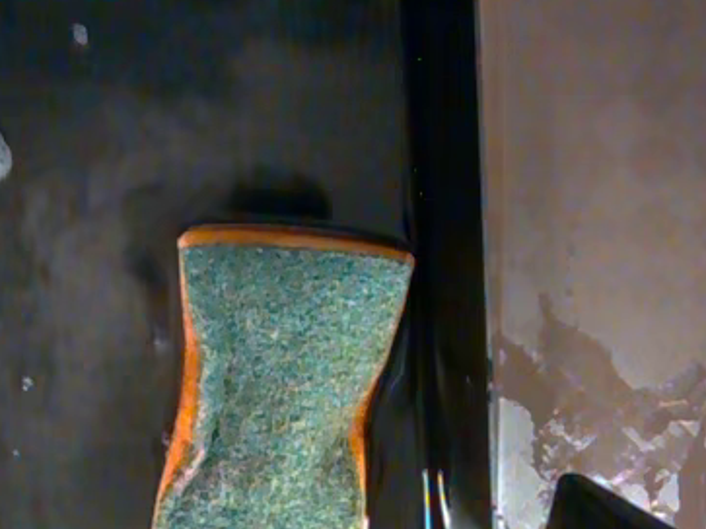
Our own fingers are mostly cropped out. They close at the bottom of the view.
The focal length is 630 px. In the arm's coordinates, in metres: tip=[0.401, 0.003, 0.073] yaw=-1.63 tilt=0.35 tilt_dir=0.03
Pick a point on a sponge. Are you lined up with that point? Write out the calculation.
Sponge: pixel (294, 290)
Where the gripper would land: (273, 413)
Gap right in the picture ≈ 0.004 m
Gap up in the picture ≈ 0.028 m
Picture right, in the arm's axes = (cos(yaw), sin(yaw)) = (cos(-1.63), sin(-1.63)) = (-0.059, -0.998)
Picture up, in the arm's axes = (-sin(yaw), cos(yaw)) = (0.998, -0.059)
Move = gap right · picture right + gap up · picture up = 0.004 · (-0.059, -0.998) + 0.028 · (0.998, -0.059) = (0.028, -0.006) m
Target = tip + move = (0.401, 0.003) + (0.028, -0.006) = (0.429, -0.003) m
Distance to move = √(0.028² + (-0.006)²) = 0.029 m
Lined up (within 0.02 m)? 0.029 ≥ 0.02, so no
